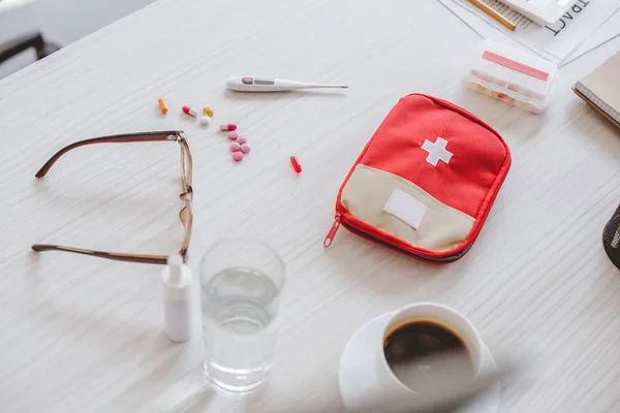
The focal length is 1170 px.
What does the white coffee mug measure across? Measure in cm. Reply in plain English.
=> Roughly 8.4 centimeters.
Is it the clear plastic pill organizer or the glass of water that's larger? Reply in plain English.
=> The glass of water is physically larger.
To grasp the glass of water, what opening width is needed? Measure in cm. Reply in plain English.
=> Maybe 6.1 centimeters.
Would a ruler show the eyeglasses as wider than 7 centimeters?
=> yes
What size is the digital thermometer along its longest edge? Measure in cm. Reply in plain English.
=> Looks like 11.9 centimeters.
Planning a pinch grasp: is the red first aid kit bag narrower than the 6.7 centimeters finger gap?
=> no
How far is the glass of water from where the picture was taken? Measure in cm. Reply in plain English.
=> It's about 99.3 centimeters away.
